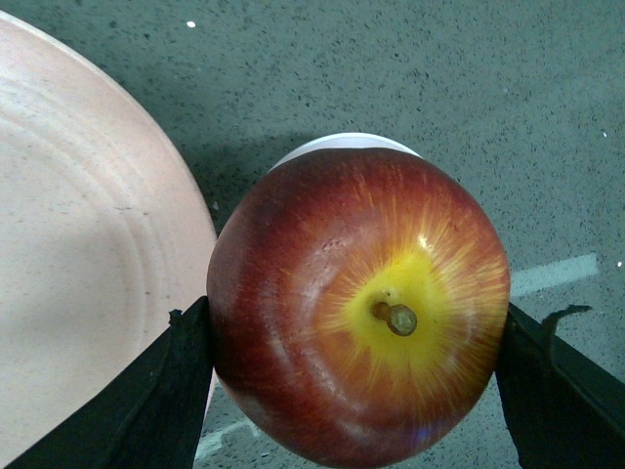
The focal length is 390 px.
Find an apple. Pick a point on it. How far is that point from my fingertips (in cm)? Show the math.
Where the fingertips would meet: at (351, 311), depth ≈ 10.2 cm
Apple: at (358, 280), depth ≈ 7.9 cm
Forward = object depth - fingertip depth = 7.9 - 10.2 = -2.3 cm
Right of the fingertips ≈ -0.1 cm
Down from the fingertips ≈ -1.0 cm
Distance = √(forward² + right² + down²) = √((-2.3)² + (-0.1)² + (-1.0)²) = 2.5 cm
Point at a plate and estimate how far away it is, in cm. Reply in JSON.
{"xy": [107, 232], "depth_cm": 16.2}
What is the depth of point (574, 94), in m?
0.306
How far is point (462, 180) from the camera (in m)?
0.249
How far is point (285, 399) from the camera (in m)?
0.077
